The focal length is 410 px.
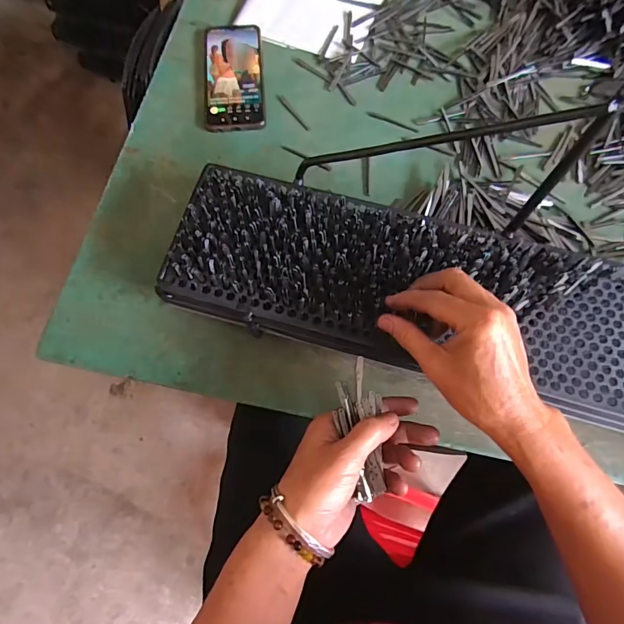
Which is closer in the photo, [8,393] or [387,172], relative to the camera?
[387,172]

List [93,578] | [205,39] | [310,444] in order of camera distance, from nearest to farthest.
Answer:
[310,444], [205,39], [93,578]

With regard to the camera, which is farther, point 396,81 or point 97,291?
point 396,81

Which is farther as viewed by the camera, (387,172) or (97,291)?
(387,172)

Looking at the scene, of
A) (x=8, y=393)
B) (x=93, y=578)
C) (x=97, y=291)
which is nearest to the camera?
(x=97, y=291)

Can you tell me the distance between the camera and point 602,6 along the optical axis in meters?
0.53

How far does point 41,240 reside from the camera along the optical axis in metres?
1.16

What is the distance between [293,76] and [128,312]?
370mm

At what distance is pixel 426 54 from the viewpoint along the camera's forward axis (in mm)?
552

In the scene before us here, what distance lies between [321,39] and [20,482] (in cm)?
111.0

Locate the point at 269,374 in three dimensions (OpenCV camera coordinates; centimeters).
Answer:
(-4.4, 6.4, 41.7)

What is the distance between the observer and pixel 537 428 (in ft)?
0.87

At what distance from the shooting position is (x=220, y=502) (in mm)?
472

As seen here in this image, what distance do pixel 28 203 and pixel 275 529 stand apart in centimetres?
125.4

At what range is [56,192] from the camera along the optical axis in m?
1.21

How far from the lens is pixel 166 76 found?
1.754 feet

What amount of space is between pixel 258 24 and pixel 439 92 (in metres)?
0.27

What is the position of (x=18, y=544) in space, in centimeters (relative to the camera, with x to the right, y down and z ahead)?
(-66.2, 52.5, 91.9)

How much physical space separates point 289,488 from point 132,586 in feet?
2.81

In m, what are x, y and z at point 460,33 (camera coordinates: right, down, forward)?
(0.206, -0.387, 0.565)

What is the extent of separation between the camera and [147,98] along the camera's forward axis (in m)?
0.53

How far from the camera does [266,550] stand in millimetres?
263

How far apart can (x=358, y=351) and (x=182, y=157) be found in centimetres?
32.7
